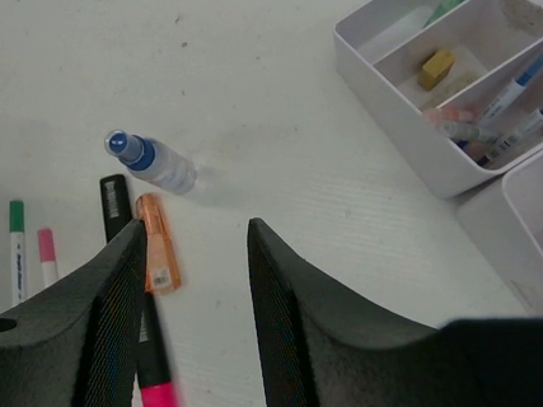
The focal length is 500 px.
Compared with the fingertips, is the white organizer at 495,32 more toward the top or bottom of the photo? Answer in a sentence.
The white organizer at 495,32 is closer to the top edge than the fingertips.
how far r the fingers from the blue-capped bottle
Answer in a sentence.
Measured from the fingertips, the blue-capped bottle is 20.0cm away.
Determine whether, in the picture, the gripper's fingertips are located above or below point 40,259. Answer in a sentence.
In the picture, the gripper's fingertips are above point 40,259.
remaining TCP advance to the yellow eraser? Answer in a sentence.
The approach-axis offset between the TCP and the yellow eraser is 20.6cm.
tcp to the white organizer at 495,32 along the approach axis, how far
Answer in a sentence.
The remaining forward travel before the fingers are even with the white organizer at 495,32 is 20.5cm.
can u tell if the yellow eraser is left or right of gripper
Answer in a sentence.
Measured against the claw, the yellow eraser lies right.
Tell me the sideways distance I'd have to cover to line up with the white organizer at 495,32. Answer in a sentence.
The lateral shift required before the jaws line up with the white organizer at 495,32 is 20.4cm right.
